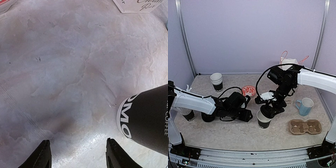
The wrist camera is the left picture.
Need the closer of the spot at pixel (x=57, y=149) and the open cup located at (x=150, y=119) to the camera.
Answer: The open cup located at (x=150, y=119)
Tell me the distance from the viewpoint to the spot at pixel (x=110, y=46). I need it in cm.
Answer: 17.8 cm
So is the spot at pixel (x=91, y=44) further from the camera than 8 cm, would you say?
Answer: Yes
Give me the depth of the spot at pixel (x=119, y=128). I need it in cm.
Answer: 15.2 cm
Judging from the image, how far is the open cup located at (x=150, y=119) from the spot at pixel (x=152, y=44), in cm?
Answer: 18.7 cm
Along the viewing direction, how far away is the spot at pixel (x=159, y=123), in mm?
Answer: 79 mm
